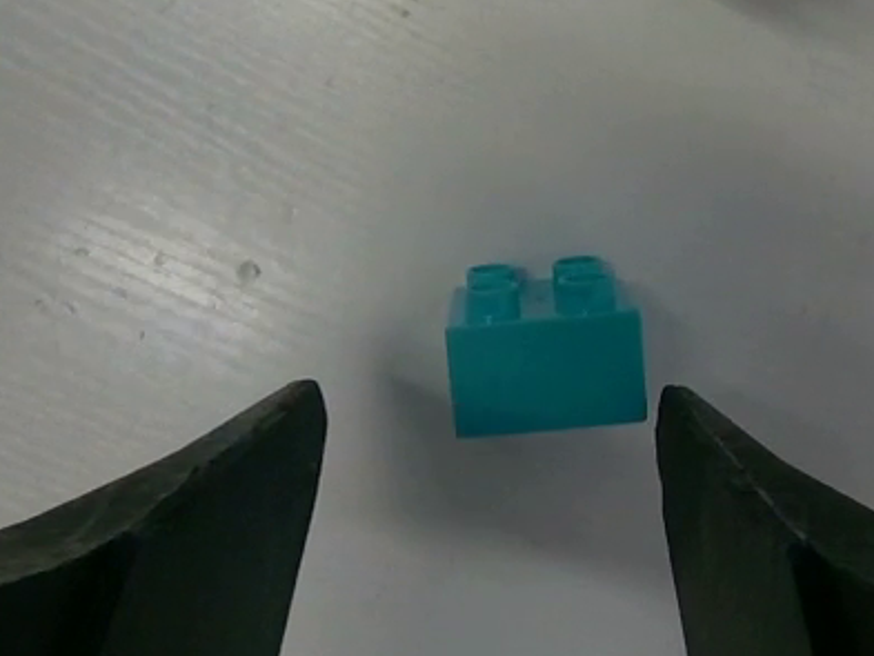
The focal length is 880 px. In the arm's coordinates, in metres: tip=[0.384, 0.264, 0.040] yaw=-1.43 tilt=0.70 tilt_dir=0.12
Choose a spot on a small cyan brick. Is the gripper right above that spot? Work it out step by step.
Small cyan brick: at (548, 350)
Going straight down, the gripper lands at: (487, 403)
Offset right in the image ≈ 0.011 m
Offset up in the image ≈ 0.011 m
Image right, in the arm's axes = (cos(yaw), sin(yaw)) = (cos(-1.43), sin(-1.43)) = (0.140, -0.990)
Image up, in the arm's axes = (-sin(yaw), cos(yaw)) = (0.990, 0.140)
Move = offset right × image right + offset up × image up = 0.011 × (0.140, -0.990) + 0.011 × (0.990, 0.140) = (0.012, -0.009) m
Target = tip + move = (0.384, 0.264) + (0.012, -0.009) = (0.396, 0.255) m
Distance to move = √(0.012² + (-0.009)²) = 0.015 m
Lined up (within 0.02 m)? 0.015 < 0.02, so yes
